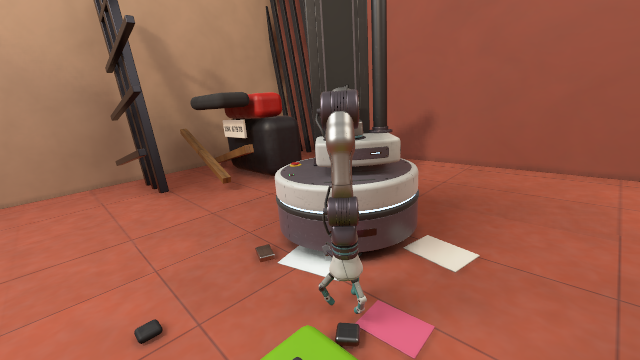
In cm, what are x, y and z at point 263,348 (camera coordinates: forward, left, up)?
(58.6, 11.7, -34.8)

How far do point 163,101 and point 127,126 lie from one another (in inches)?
12.68

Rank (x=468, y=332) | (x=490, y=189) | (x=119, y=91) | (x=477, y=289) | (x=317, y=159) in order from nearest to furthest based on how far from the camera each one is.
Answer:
(x=468, y=332)
(x=477, y=289)
(x=317, y=159)
(x=490, y=189)
(x=119, y=91)

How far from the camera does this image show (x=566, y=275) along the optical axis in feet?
2.415

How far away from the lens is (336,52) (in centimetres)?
98.7

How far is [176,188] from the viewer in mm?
1854

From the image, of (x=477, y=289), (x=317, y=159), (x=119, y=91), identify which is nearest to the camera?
(x=477, y=289)

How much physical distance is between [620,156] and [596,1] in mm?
734

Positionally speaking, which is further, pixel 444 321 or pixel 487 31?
pixel 487 31

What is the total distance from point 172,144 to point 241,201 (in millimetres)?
1193

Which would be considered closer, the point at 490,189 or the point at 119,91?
the point at 490,189

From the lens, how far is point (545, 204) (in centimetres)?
117.6

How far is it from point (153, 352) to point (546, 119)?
1.962 metres

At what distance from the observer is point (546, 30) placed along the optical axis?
1451 mm

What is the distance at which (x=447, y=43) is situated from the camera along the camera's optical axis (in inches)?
70.62

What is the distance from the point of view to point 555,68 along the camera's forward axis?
146.2cm

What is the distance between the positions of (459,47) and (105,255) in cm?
209.9

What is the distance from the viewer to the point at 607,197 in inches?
47.15

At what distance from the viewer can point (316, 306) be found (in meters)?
0.694

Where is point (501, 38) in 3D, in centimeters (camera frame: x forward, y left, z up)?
(159.1, -101.8, 79.4)

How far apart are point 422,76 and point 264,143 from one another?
3.852ft

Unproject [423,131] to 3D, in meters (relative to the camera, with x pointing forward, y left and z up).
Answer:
(2.045, -0.746, 0.350)

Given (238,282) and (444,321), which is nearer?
(444,321)
